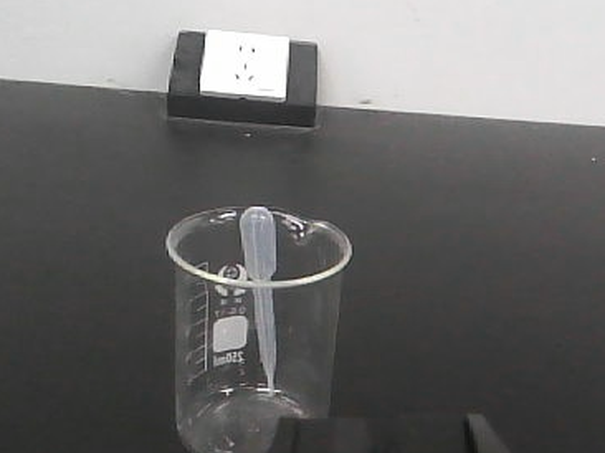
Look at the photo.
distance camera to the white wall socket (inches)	32.9
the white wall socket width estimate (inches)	3.4
